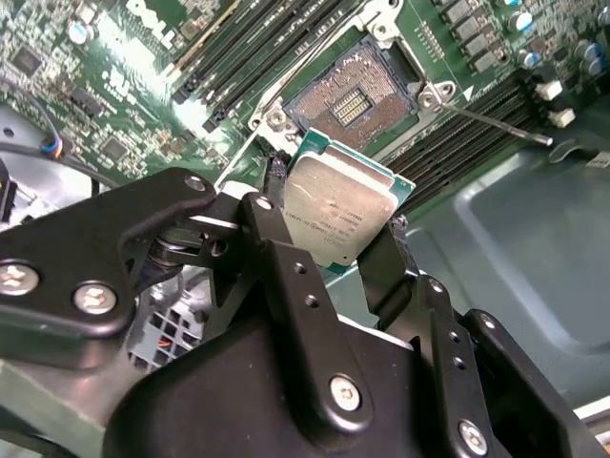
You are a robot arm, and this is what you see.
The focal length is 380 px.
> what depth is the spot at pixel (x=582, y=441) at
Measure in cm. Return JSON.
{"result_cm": 8.5}
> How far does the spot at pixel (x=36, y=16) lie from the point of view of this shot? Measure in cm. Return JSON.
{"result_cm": 18.3}
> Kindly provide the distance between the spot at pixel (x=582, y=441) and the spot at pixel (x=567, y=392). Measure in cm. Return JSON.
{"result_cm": 6.6}
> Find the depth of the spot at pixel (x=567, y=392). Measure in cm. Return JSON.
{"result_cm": 13.9}
